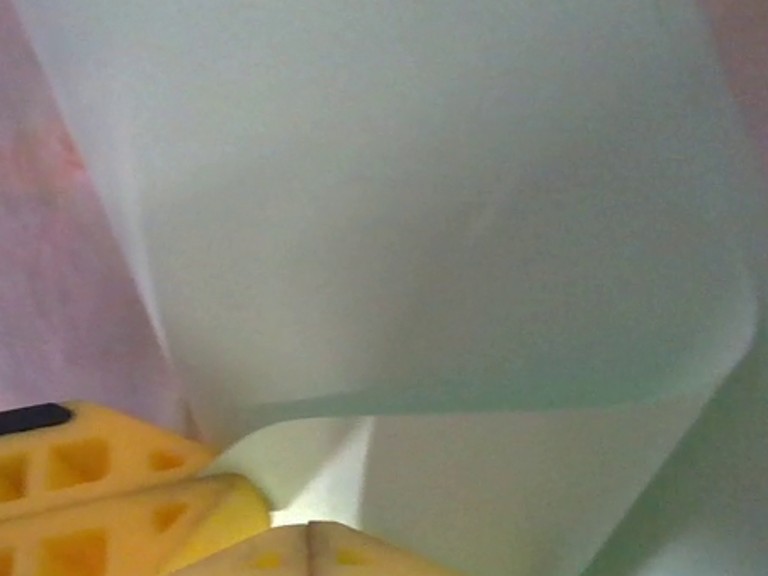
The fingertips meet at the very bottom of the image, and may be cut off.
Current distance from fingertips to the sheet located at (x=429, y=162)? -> 5.7 cm
